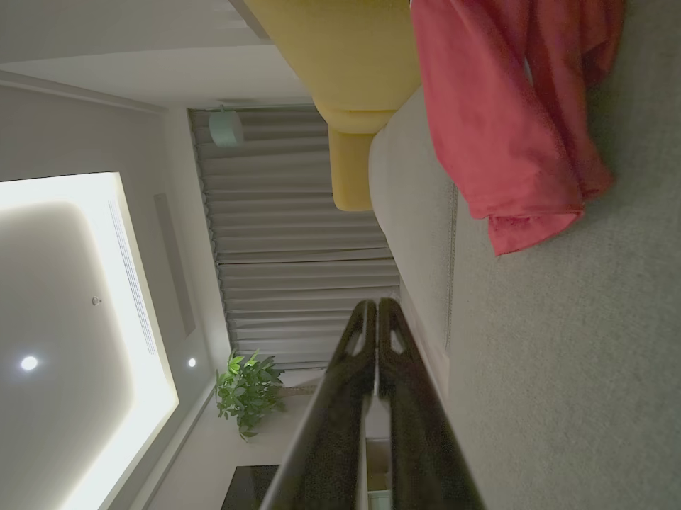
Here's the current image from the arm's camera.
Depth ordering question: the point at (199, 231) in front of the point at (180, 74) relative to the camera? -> no
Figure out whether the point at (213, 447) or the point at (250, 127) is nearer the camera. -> point at (213, 447)
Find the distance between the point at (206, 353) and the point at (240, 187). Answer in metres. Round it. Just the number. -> 1.9
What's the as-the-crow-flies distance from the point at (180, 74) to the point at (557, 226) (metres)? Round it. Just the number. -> 2.5
